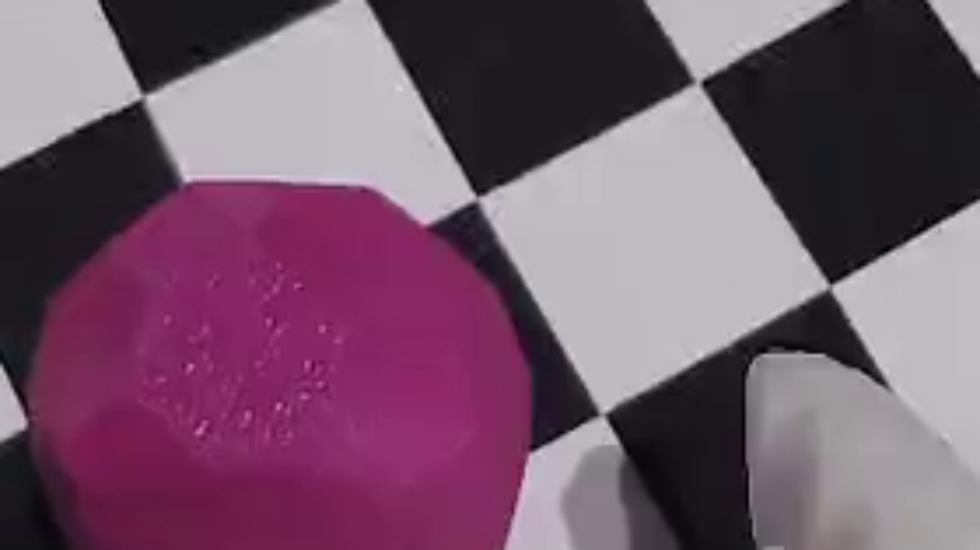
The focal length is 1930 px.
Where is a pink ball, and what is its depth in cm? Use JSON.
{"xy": [285, 415], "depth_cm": 11.3}
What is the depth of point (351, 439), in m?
0.114
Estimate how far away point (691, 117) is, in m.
0.153
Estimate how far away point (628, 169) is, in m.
0.152
